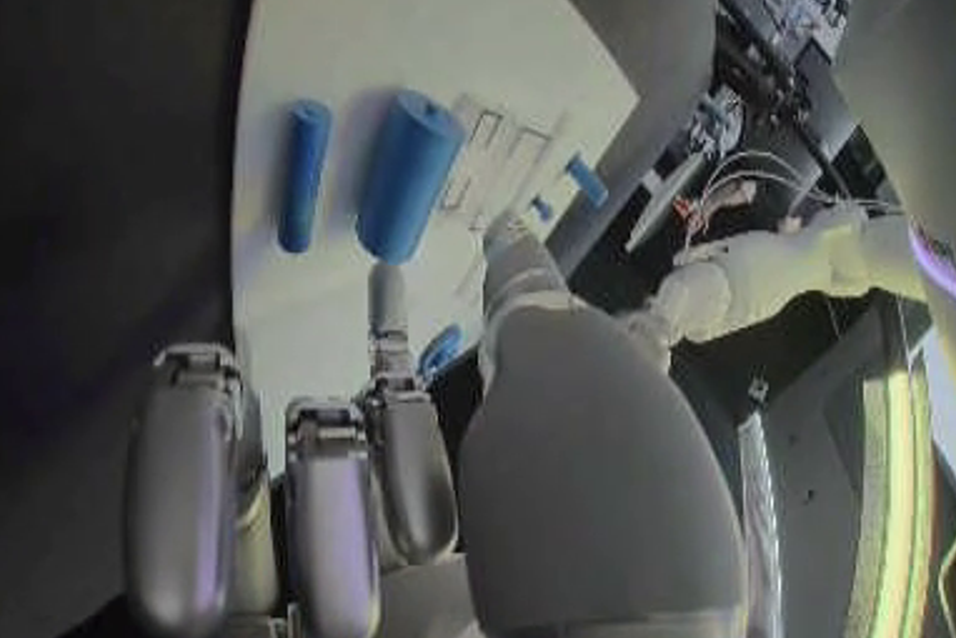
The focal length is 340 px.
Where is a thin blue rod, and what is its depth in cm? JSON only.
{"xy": [304, 173], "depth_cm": 10.6}
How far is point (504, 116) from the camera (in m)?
0.16
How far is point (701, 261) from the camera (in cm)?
40.4
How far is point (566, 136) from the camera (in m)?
0.26
